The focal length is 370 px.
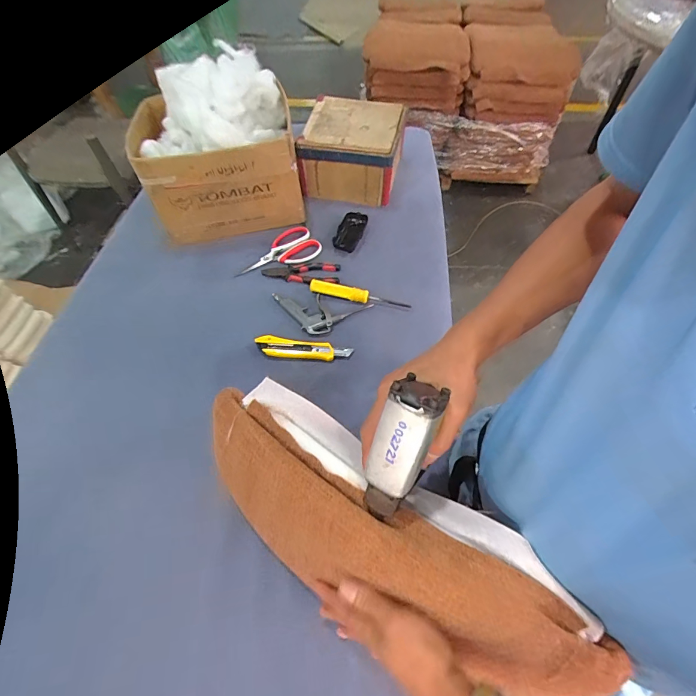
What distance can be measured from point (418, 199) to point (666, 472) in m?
0.825

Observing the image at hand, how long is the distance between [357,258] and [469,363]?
1.631ft

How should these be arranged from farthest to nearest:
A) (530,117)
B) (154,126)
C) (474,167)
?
(474,167) → (530,117) → (154,126)

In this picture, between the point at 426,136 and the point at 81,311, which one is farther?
the point at 426,136

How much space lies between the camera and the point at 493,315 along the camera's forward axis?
0.343 m

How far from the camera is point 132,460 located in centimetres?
80.6

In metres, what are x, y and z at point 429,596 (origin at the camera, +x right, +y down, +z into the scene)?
(0.068, 0.210, 0.309)

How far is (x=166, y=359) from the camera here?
2.537ft

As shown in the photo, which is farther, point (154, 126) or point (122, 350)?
point (154, 126)

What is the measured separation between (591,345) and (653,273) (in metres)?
0.056

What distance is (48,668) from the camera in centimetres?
70.8

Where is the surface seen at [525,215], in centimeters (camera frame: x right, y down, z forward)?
(91.5, -68.0, 189.1)

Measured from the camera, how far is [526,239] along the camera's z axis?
1866 millimetres

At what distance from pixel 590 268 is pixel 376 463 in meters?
0.258

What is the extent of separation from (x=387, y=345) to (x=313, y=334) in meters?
0.136

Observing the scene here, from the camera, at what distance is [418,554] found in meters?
0.309

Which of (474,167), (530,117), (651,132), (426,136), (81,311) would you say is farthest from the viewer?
(474,167)

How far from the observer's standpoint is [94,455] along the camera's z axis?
78.5cm

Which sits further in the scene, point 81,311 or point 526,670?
point 81,311

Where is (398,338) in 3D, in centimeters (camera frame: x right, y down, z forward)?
(9.3, -1.8, 67.6)

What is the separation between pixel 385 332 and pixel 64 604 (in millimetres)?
830

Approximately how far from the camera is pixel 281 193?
765 millimetres

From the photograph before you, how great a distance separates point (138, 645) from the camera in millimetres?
749
